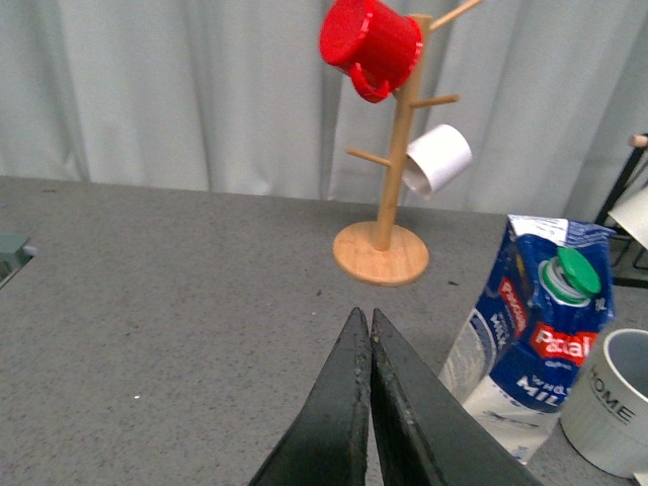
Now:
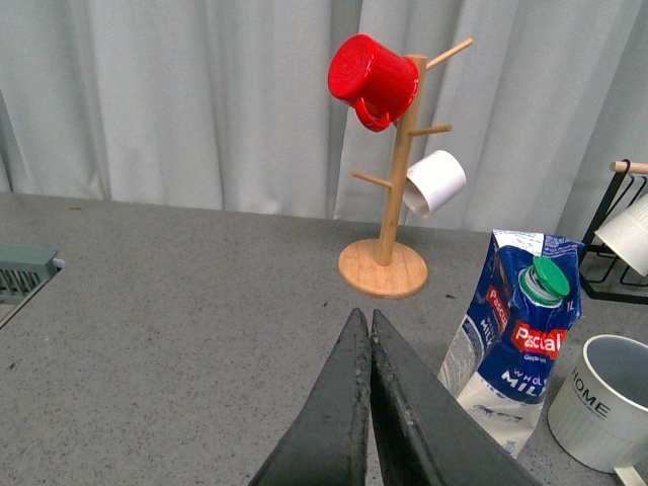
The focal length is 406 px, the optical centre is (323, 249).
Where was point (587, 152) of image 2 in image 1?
[600, 126]
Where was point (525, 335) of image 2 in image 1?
[548, 339]
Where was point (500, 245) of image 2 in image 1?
[518, 233]
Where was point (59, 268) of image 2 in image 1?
[30, 257]
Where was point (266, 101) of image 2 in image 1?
[253, 72]
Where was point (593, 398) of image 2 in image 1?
[615, 401]
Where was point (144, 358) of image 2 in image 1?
[121, 356]
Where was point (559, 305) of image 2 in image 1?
[587, 303]
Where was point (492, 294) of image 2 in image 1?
[505, 287]
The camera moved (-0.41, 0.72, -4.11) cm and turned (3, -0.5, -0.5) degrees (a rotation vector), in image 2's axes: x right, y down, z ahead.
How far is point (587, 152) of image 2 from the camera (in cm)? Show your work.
Match in image 1: (600, 126)
Lens distortion: small
Corrected for the turn = (600, 126) rotated by (-3, 0.5, 0.5) degrees = (602, 151)
Parallax in x = 602 - 587 = 15 px
Pixels from centre = 602 - 323 = 279 px
Depth = (focal length · move right - pixels from centre · move ahead) / parallax = (406 · (-0.41) - 279 · (-4.11)) / 15 = (-166.46 - (-1146.69)) / 15 = 980.23 / 15 = 65.3 cm
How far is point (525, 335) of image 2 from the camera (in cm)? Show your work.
Match in image 1: (548, 339)
Lens distortion: small
Corrected for the turn = (548, 339) rotated by (-3, 0.5, 0.5) degrees = (555, 364)
Parallax in x = 555 - 525 = 30 px
Pixels from centre = 555 - 323 = 232 px
Depth = (focal length · move right - pixels from centre · move ahead) / parallax = (406 · (-0.41) - 232 · (-4.11)) / 30 = (-166.46 - (-953.52)) / 30 = 787.06 / 30 = 26.2 cm
